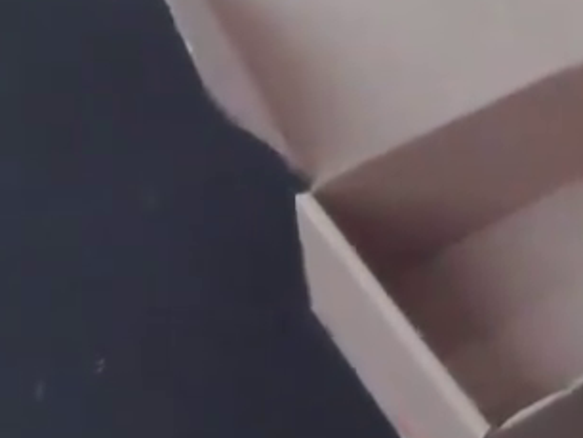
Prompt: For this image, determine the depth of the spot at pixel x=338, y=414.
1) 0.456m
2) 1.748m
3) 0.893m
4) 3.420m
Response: 1

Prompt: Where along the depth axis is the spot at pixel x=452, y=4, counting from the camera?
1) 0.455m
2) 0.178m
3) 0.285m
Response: 1

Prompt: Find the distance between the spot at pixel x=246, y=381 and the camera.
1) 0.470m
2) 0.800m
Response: 1

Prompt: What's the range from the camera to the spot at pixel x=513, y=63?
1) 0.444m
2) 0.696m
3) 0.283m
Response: 1

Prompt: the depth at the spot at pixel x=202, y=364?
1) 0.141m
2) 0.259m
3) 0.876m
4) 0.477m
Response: 4

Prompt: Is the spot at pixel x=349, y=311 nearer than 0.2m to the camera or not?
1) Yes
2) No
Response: 2

